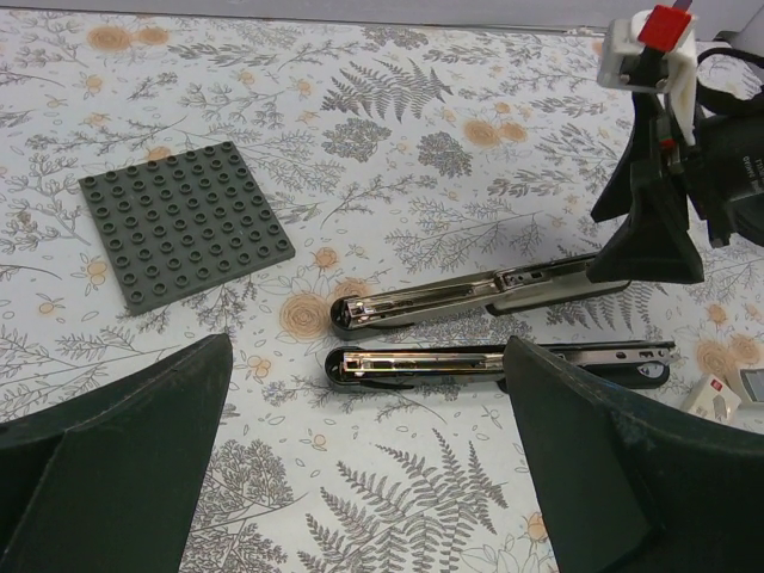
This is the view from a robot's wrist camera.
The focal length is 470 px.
Operator: What's the lateral misalignment of the dark grey studded plastic brick at (186, 223) relative to the jaws, in meters? Return JSON. Count right as positive.
Robot: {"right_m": -0.14}
Operator: Camera distance of the dark grey studded plastic brick at (186, 223), in meters? Return JSON.
Robot: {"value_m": 0.36}
